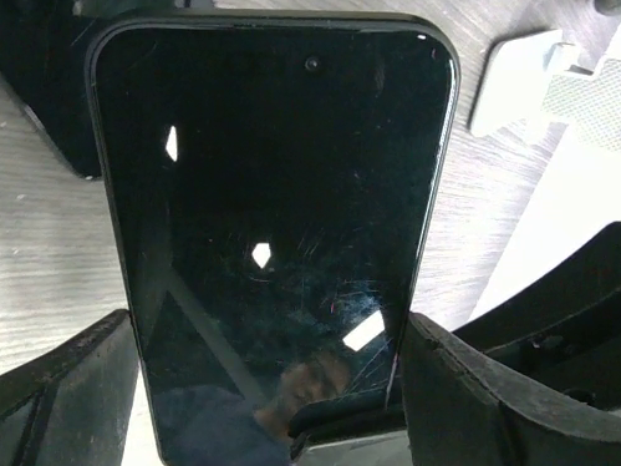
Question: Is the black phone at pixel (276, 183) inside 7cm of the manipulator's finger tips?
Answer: Yep.

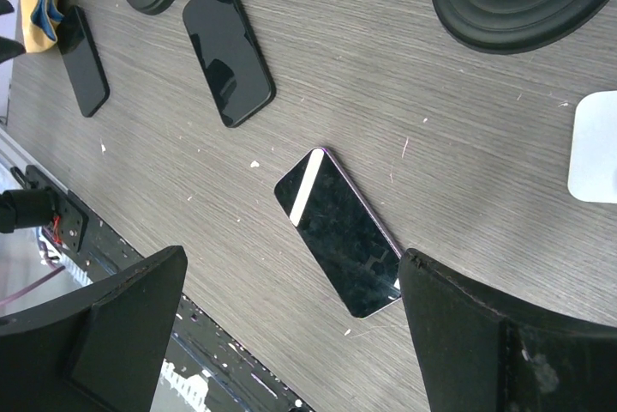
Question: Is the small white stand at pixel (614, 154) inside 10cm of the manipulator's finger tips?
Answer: Nope.

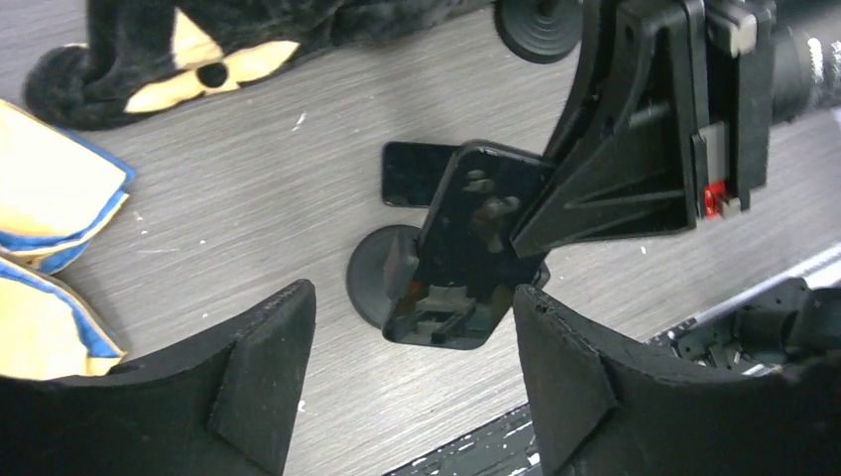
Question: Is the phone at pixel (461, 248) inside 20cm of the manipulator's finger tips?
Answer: Yep.

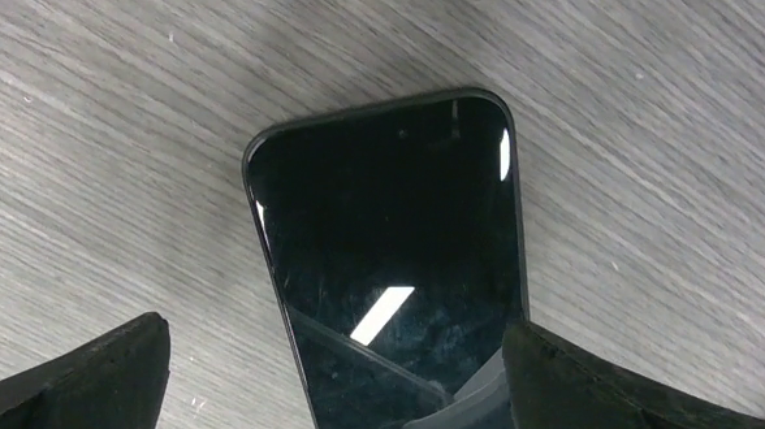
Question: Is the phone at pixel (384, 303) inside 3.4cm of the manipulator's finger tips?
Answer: Yep.

